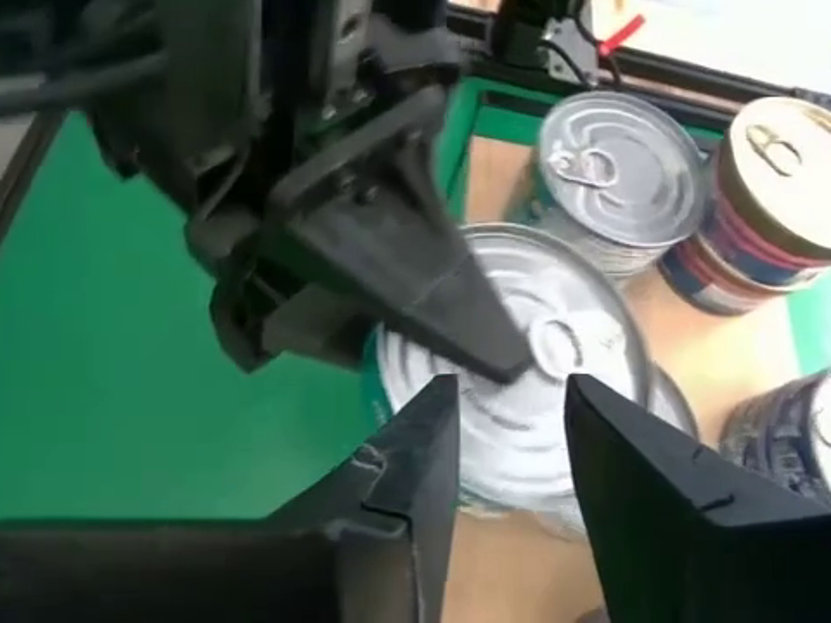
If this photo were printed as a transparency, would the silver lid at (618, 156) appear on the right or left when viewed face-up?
Right.
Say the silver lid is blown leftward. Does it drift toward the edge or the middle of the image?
The middle.
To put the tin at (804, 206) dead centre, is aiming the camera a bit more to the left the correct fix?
No.
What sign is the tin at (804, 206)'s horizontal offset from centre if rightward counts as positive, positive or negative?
Positive.
